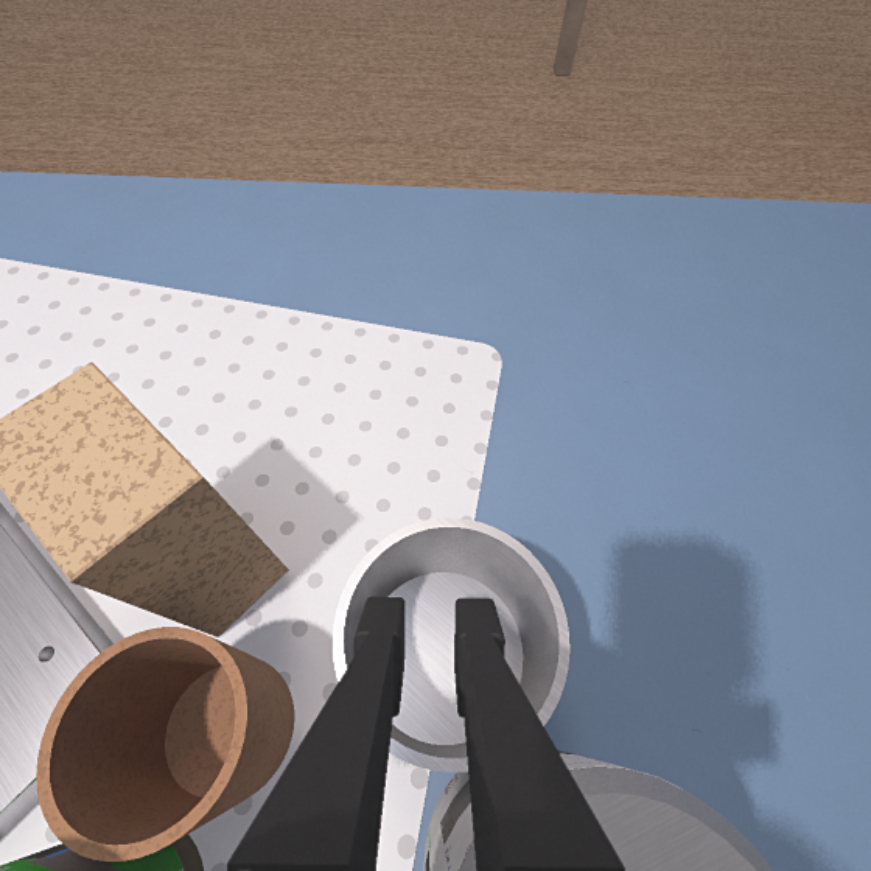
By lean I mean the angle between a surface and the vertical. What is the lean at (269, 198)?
Approx. 90 deg

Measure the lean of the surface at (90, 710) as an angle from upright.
Approx. 1 deg

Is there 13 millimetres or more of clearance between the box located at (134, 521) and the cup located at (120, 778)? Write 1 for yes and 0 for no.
0

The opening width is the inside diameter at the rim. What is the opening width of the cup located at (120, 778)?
Approx. 49 millimetres

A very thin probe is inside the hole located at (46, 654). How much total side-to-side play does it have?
Approx. 6 millimetres

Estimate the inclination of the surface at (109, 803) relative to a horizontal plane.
Approx. 89 deg

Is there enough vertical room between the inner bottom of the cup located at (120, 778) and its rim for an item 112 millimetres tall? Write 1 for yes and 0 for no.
0

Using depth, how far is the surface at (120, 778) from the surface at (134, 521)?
Approx. 94 millimetres

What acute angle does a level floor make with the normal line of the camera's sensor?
Approx. 60 deg

